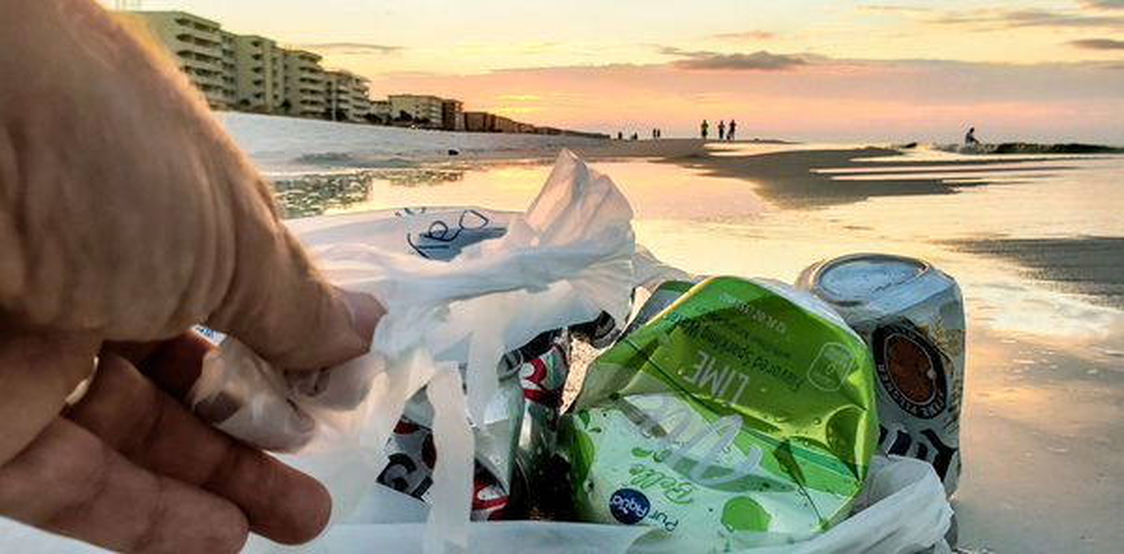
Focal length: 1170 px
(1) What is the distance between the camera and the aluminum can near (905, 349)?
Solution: Depth: 48.8 cm.
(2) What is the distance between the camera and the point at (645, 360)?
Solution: Depth: 45.0 cm.
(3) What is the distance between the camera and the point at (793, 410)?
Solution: Depth: 43.1 cm.
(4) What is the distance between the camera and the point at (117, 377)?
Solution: Depth: 32.0 cm.
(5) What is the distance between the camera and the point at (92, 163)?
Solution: Depth: 24.3 cm.
